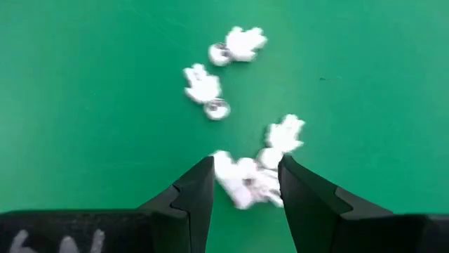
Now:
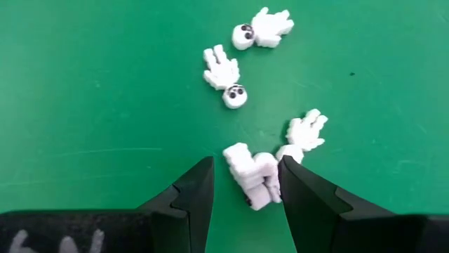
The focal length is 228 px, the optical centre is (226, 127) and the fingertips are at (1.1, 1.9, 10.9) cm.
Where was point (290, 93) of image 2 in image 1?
[268, 101]
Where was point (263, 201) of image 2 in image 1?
[246, 201]
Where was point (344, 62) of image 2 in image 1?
[316, 69]
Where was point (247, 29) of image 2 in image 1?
[221, 48]
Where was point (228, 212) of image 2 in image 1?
[216, 214]
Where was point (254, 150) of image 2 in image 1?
[236, 156]
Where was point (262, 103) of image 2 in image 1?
[242, 113]
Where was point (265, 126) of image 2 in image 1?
[246, 133]
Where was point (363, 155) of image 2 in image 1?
[340, 153]
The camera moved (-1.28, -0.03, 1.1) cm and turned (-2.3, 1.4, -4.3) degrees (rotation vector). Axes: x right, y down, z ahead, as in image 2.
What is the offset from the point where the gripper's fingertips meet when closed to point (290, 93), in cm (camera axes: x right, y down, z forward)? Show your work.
In image 1: (268, 101)
Lens distortion: small
Without the rotation = (268, 101) rotated by (2.3, -1.4, 4.3) degrees = (265, 95)
Shift in x = 265 - 290 = -25 px
Pixels from centre = 265 - 226 = 39 px
Depth = (focal length * move right - pixels from centre * move ahead) / shift = (228 * (-1.28) - 39 * 1.1) / (-25) = (-291.84 - 42.9) / (-25) = -334.74 / (-25) = 13.4 cm
Right of the camera = (x - centre x) * depth / focal length = (290 - 226) * 13.4 / 228 = 3.8 cm
Down from the camera = (y - centre y) * depth / focal length = (93 - 127) * 13.4 / 228 = -2.0 cm
Offset = (right, down, depth) - fingertips = (3.8, -2.0, 13.4) - (1.1, 1.9, 10.9) = (2.7, -3.9, 2.5) cm
Would closing now pinch that exact spot? no
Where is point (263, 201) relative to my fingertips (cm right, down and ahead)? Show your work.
In image 1: (246, 201)
Lens distortion: small
Without the rotation = (246, 201) rotated by (2.3, -1.4, 4.3) degrees = (235, 192)
Shift in x = 235 - 263 = -28 px
Pixels from centre = 235 - 226 = 9 px
Depth = (focal length * move right - pixels from centre * move ahead) / shift = (228 * (-1.28) - 9 * 1.1) / (-28) = (-291.84 - 9.9) / (-28) = -301.74 / (-28) = 10.8 cm
Right of the camera = (x - centre x) * depth / focal length = (263 - 226) * 10.8 / 228 = 1.8 cm
Down from the camera = (y - centre y) * depth / focal length = (201 - 127) * 10.8 / 228 = 3.5 cm
Offset = (right, down, depth) - fingertips = (1.8, 3.5, 10.8) - (1.1, 1.9, 10.9) = (0.7, 1.6, -0.1) cm
Would closing now pinch that exact spot? maybe
